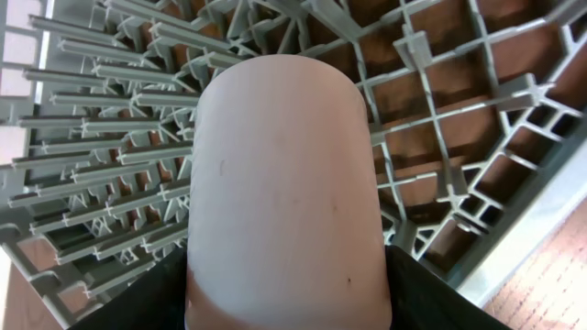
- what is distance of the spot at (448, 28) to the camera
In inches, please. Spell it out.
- Eight inches
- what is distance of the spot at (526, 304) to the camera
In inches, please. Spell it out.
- Eight inches
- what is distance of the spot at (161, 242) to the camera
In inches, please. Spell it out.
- Ten inches
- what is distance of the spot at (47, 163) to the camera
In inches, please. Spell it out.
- Fifteen inches
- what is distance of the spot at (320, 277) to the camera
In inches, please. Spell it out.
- Three inches
